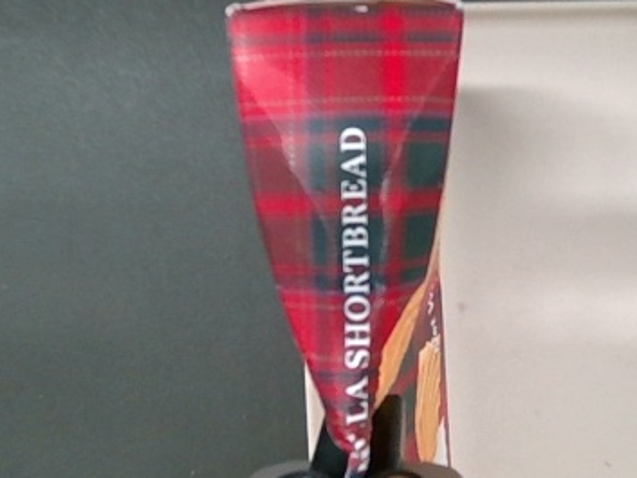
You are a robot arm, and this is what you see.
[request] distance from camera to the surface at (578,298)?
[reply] approximately 30.1 centimeters
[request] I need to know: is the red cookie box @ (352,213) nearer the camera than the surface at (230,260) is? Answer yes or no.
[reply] yes
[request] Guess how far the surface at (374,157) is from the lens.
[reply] approximately 12.0 centimeters
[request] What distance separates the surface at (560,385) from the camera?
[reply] approximately 30.7 centimeters
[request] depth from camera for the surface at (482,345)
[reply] approximately 30.8 centimeters
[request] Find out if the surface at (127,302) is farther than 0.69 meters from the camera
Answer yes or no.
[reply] no
